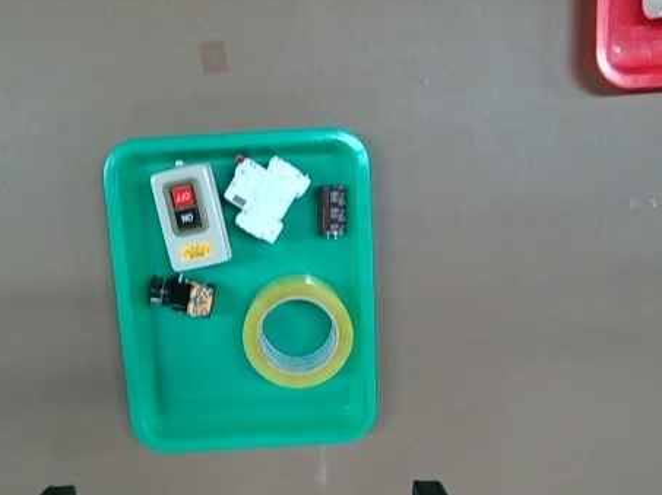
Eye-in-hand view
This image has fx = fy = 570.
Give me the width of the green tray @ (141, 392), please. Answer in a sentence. To fit around the green tray @ (141, 392), the fingers should spread 268 mm.
